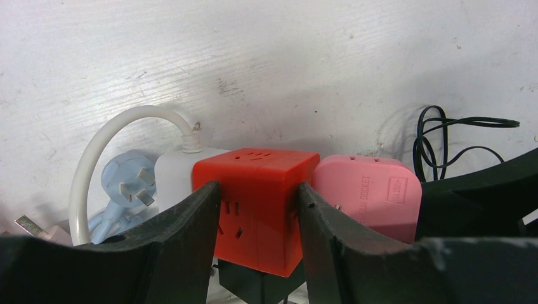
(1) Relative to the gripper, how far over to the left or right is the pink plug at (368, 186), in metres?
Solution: Right: 0.058 metres
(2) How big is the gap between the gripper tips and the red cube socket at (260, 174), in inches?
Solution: Around 0.5 inches
